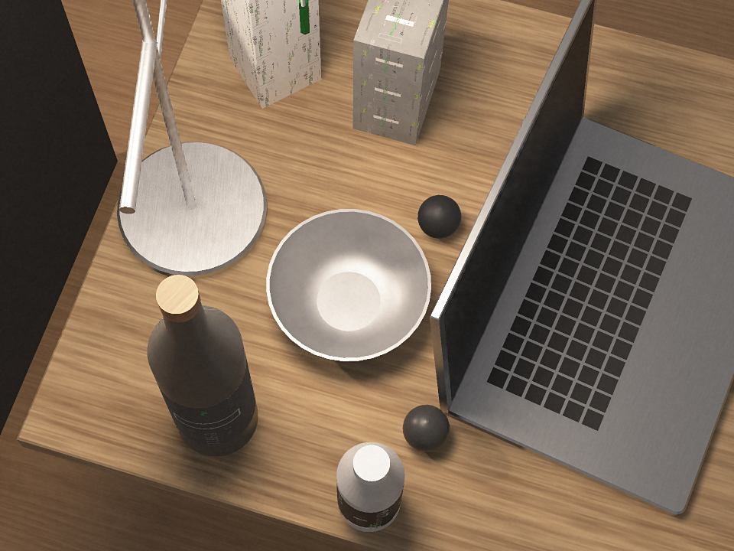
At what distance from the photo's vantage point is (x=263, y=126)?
1298 mm

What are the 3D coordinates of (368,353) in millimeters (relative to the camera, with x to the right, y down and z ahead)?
(2, 72, 1177)

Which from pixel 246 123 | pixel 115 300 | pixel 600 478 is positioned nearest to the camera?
pixel 600 478

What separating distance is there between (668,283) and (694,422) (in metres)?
0.139

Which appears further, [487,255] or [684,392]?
[684,392]

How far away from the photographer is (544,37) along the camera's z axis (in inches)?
52.94

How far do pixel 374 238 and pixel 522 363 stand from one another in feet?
0.611

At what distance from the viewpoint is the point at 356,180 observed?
1.275 meters

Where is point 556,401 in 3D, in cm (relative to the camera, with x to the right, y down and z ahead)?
(17.5, 11.7, 117.3)

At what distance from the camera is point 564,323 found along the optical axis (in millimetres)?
1204

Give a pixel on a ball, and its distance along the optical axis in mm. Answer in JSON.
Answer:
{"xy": [426, 428], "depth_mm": 1132}

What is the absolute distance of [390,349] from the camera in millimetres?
1153

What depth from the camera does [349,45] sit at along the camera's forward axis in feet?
4.388

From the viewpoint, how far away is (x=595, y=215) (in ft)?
4.098

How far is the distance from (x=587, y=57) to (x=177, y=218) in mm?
423

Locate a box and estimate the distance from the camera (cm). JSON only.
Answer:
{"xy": [397, 66], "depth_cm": 116.6}

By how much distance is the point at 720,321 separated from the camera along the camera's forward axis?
1.208 metres

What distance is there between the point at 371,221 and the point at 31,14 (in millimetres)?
625

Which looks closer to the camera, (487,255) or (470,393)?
(487,255)
